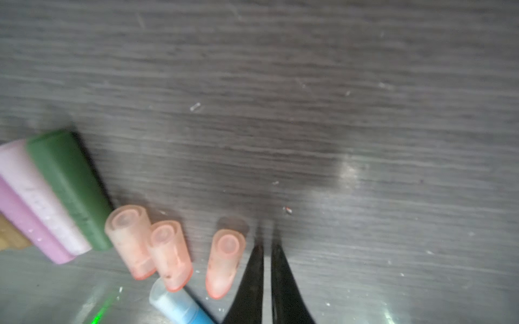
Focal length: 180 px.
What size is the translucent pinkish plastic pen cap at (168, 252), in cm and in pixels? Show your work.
Physical size ≈ 3.7 cm
Edge pixels: (159, 221), (179, 289)
Size in the image = √((179 - 159)² + (289 - 221)²) = 71 px
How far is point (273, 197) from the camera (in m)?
0.077
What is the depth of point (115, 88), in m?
0.060
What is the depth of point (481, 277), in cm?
8.9
